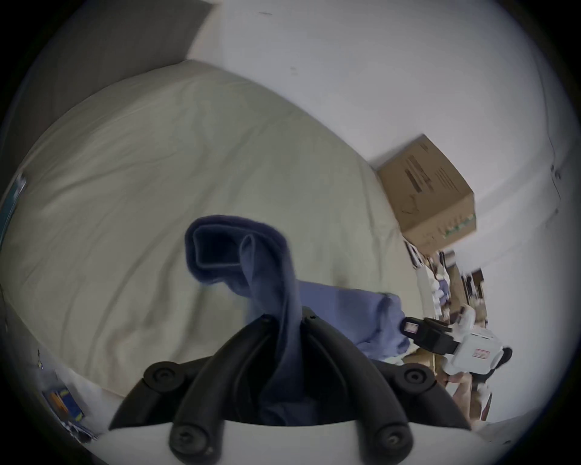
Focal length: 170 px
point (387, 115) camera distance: 808 mm
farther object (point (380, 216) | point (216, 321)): point (380, 216)
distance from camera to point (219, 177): 298 mm
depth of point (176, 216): 220 mm
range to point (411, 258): 777 mm
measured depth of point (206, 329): 180 mm
